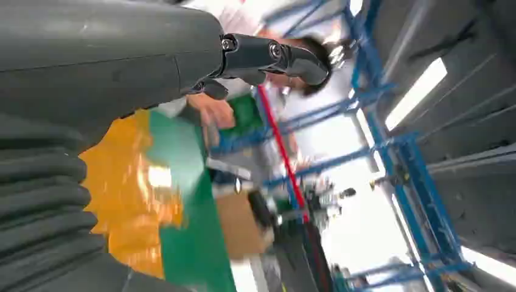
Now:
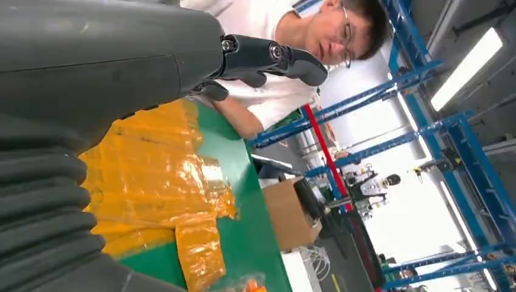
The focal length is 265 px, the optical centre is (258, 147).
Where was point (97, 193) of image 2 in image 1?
hidden
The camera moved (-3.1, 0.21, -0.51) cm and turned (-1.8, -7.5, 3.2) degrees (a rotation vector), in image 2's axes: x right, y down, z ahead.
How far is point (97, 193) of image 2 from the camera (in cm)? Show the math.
In image 1: hidden, so can't triangulate
Depth by eye: about 35.4 cm
